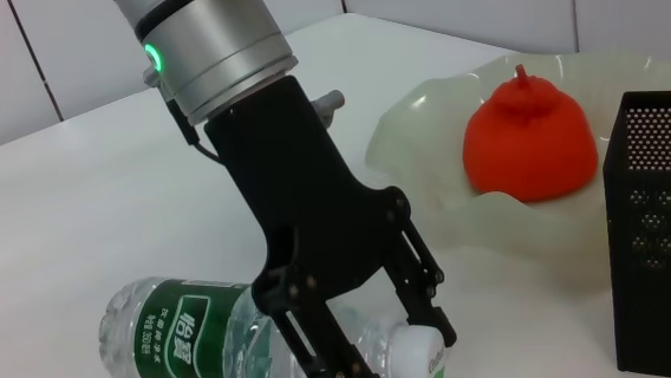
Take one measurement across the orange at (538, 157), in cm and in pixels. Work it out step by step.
Real size ≈ 8.1 cm
Opposite edges: (481, 105), (574, 190)
Size in pixels = √((574 − 481)² + (190 − 105)²) = 126 px
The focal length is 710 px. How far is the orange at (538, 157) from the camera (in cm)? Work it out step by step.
Depth = focal length × real size / size in pixels = 710 × 8.1 / 126 = 45.6 cm
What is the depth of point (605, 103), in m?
0.52
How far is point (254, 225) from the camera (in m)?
0.55
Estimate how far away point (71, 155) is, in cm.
77.5
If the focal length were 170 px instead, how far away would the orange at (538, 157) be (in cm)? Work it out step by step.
Depth = focal length × real size / size in pixels = 170 × 8.1 / 126 = 10.9 cm
